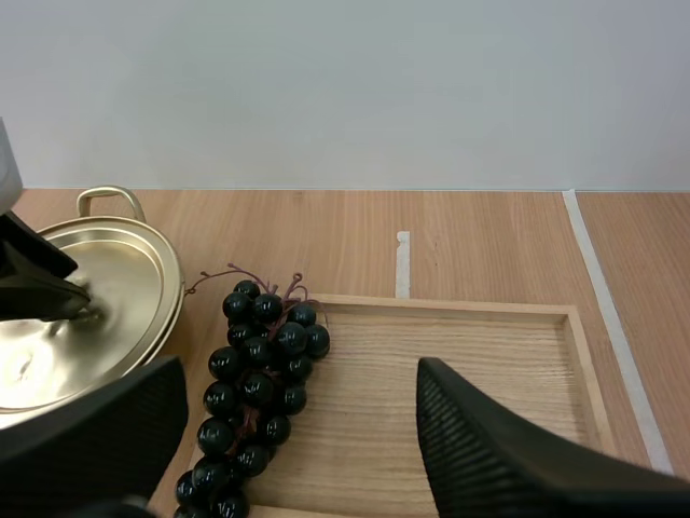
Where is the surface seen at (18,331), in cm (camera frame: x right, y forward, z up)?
(-21.5, 27.1, -4.5)

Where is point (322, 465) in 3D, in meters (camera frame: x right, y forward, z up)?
(-0.016, 0.268, -0.131)

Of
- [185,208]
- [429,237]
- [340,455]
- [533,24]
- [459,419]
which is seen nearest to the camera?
[459,419]

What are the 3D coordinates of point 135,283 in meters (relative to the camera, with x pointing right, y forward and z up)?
(-0.151, 0.295, -0.014)

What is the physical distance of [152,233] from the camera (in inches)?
12.54

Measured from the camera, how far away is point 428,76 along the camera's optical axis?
334 millimetres

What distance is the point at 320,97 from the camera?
35.9 centimetres

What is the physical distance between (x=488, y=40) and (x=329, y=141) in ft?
0.521

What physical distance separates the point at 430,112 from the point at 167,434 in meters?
0.331

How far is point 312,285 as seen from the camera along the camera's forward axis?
1.208 ft

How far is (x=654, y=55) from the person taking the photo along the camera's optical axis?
0.306 meters

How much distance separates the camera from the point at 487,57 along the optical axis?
318mm

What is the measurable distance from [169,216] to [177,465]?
254 millimetres

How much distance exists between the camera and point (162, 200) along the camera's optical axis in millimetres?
455

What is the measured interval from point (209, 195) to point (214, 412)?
0.275 metres

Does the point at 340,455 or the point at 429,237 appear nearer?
the point at 340,455

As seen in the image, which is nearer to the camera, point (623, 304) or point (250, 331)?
point (250, 331)

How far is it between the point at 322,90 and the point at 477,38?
127mm

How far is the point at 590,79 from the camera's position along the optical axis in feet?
1.063

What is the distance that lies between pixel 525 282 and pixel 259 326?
22.2 centimetres

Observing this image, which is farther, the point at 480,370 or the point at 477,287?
the point at 477,287

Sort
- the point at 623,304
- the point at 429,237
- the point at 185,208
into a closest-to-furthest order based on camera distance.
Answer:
the point at 623,304 < the point at 429,237 < the point at 185,208

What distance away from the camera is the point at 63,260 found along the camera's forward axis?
278 millimetres
